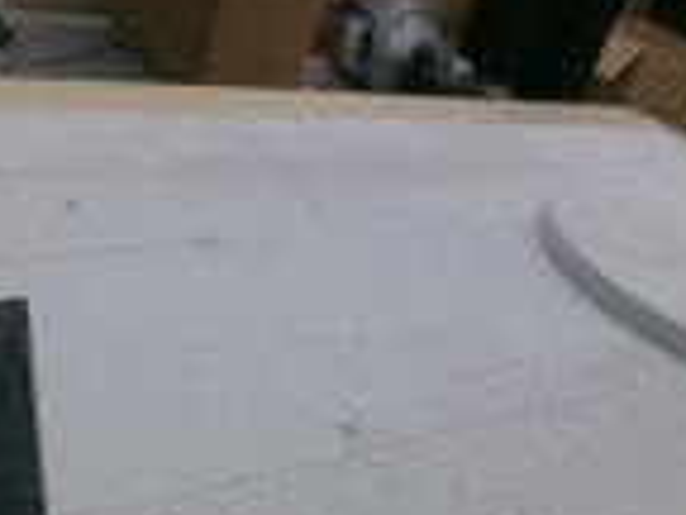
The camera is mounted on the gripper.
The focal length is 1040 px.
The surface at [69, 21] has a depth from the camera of 2764 mm.
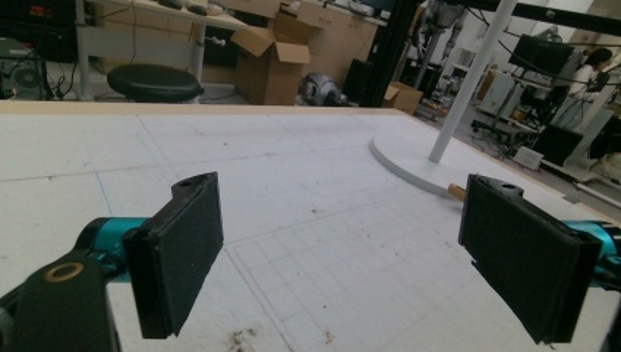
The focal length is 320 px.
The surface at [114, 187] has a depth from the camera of 284 mm.
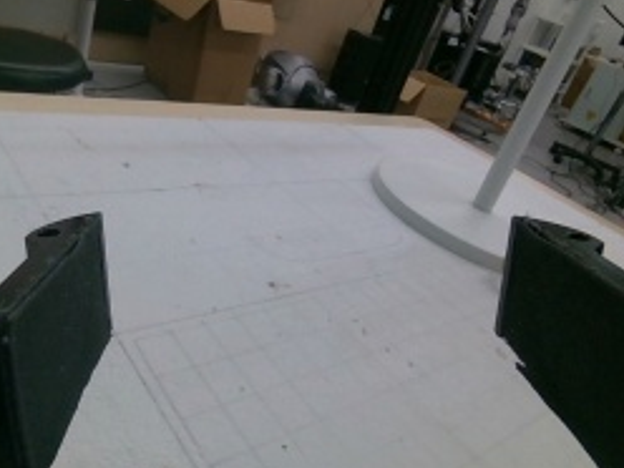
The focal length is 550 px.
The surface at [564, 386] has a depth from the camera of 90 mm.
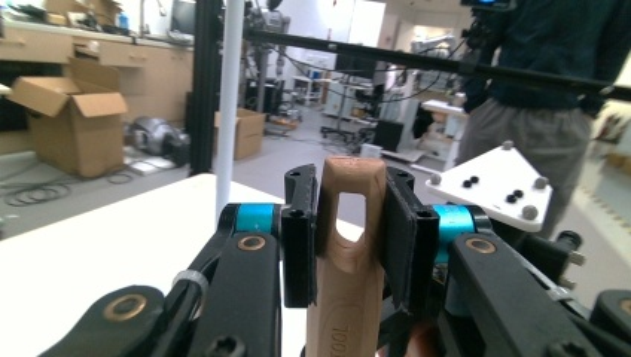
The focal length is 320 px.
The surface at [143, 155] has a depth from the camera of 2458 mm.
